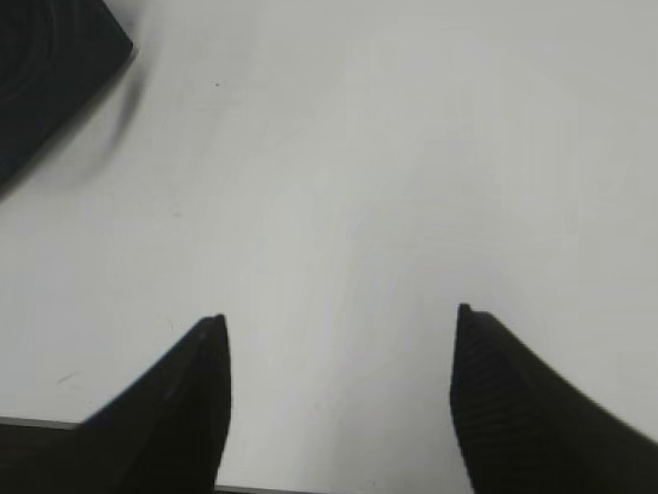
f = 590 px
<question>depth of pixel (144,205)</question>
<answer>Approximately 15.9 in.</answer>
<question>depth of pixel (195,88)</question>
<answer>Approximately 18.4 in.</answer>
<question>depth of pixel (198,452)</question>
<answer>Approximately 3.9 in.</answer>
